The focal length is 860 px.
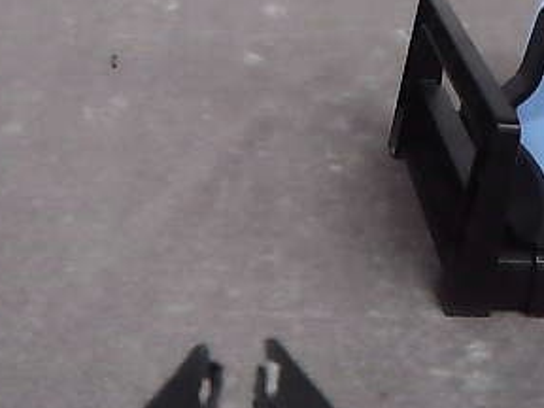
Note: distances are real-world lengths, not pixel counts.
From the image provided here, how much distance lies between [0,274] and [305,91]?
0.662ft

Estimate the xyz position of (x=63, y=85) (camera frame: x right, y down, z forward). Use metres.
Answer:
(-0.106, -0.060, 0.430)

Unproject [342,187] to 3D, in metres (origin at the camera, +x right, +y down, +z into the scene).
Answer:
(0.031, -0.007, 0.377)

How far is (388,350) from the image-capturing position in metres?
0.298

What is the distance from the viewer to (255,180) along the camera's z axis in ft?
1.236

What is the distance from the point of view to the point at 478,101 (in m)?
0.292

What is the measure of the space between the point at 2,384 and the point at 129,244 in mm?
80

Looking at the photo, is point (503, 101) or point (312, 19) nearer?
point (503, 101)

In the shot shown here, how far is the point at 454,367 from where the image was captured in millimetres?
295

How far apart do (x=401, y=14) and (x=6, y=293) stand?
34.0 centimetres

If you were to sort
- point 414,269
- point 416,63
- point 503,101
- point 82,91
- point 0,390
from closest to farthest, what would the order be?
point 0,390 < point 503,101 < point 414,269 < point 416,63 < point 82,91

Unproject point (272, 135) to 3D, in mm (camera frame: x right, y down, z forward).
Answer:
(0, -33, 410)

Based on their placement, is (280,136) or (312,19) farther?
(312,19)

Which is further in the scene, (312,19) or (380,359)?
(312,19)

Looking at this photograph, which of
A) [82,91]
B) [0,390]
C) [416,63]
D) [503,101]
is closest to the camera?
[0,390]

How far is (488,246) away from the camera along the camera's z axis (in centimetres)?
30.3

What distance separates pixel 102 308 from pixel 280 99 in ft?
0.586

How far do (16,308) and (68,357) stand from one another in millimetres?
31

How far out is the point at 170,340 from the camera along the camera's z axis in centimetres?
29.1

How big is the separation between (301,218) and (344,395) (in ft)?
0.316

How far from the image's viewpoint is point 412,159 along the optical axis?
0.390 meters

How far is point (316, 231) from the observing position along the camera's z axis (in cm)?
35.0

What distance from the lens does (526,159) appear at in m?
0.358
